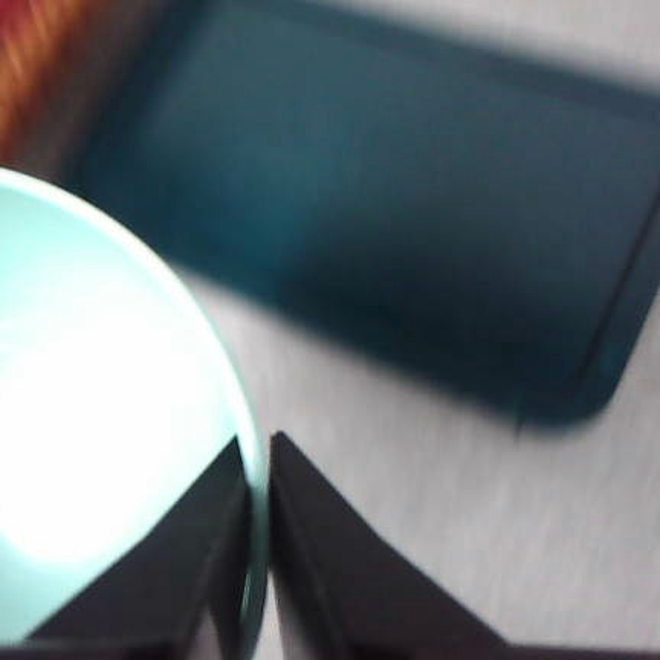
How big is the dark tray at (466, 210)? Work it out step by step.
Physical size: about 25.5 cm
Opposite edges: (136, 65), (657, 284)
Size in pixels = sqrt((657 - 136)^2 + (284 - 65)^2) = 565 px
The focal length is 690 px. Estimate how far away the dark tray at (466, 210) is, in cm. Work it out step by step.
Depth = focal length * physical size / size in pixels = 690 * 25.5 / 565 = 31.1 cm
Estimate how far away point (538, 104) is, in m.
0.30
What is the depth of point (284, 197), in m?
0.31
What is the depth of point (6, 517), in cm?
16.6
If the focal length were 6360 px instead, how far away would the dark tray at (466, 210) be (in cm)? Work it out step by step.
Depth = focal length * physical size / size in pixels = 6360 * 25.5 / 565 = 287.0 cm
